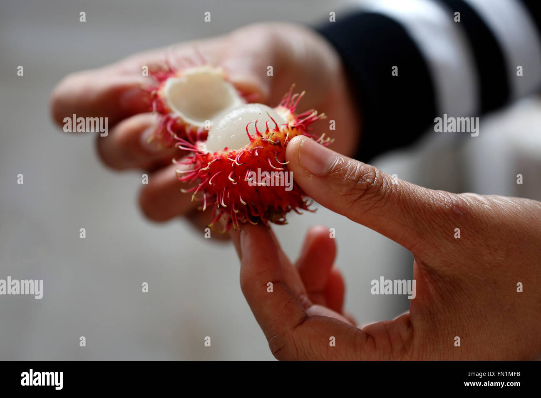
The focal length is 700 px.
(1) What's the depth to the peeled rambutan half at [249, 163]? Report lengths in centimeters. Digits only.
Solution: 22.2
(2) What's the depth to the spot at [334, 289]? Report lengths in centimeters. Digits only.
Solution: 28.0
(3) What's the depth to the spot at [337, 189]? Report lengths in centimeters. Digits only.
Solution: 20.6
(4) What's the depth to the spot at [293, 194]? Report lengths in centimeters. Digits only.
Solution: 22.8
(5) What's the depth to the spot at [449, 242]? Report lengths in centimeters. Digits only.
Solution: 20.7
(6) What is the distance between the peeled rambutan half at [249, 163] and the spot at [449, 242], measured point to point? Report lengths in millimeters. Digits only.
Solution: 66
